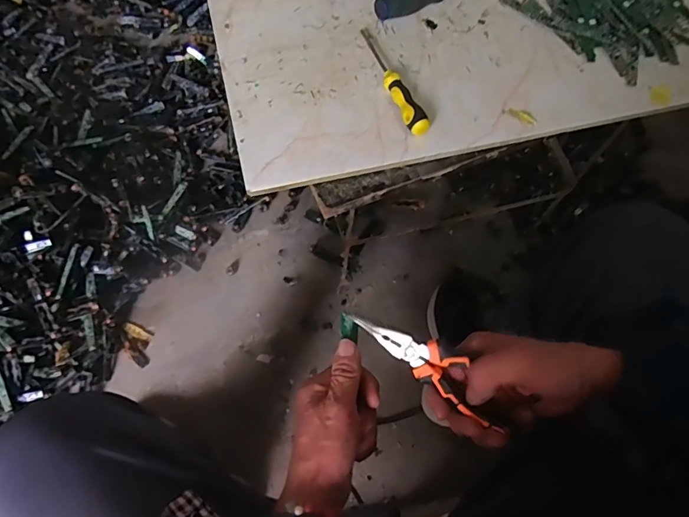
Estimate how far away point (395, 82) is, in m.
0.497
